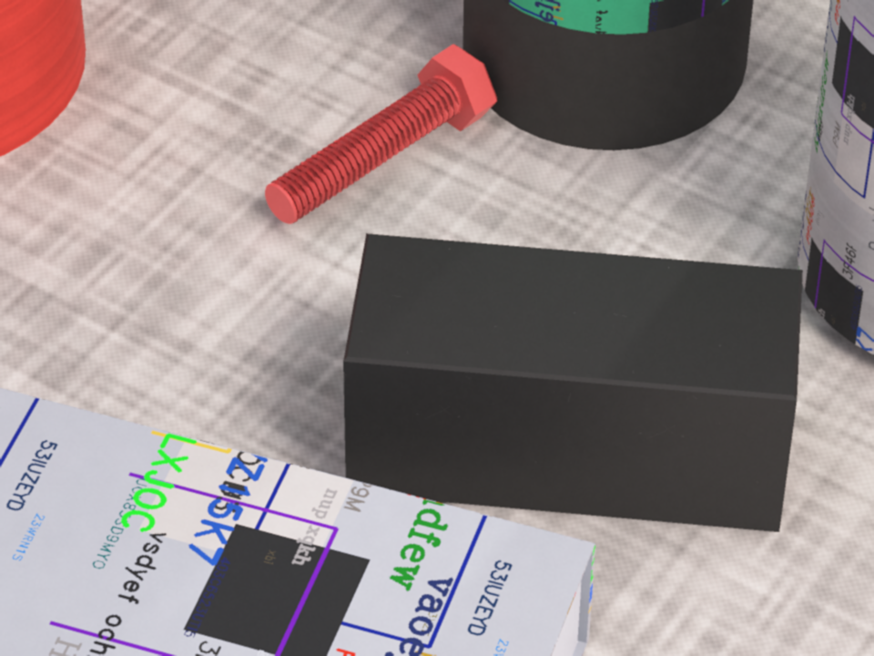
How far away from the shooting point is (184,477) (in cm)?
70.3

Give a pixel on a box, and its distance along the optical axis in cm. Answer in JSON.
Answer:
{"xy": [573, 381], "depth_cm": 70.8}

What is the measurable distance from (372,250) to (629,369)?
0.225 ft

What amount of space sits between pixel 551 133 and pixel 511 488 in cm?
12.6

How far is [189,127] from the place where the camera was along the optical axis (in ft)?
2.728

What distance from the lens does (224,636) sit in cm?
67.3

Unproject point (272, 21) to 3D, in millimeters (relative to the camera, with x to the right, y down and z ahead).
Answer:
(-44, -83, 861)

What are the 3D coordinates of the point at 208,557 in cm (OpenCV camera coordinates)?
(-4.9, 4.9, 68.7)

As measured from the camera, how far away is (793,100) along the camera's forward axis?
840 mm

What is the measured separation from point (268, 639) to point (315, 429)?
0.097 meters

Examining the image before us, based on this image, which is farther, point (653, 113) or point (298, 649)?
point (653, 113)

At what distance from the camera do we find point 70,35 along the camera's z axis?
0.827 meters

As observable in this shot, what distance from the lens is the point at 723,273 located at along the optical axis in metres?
0.730

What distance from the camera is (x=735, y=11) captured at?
81.4 centimetres

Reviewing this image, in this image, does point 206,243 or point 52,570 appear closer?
point 52,570

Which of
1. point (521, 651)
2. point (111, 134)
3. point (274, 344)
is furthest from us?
point (111, 134)

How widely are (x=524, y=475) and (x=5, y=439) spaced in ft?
0.389

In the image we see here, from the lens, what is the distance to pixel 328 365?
774 millimetres
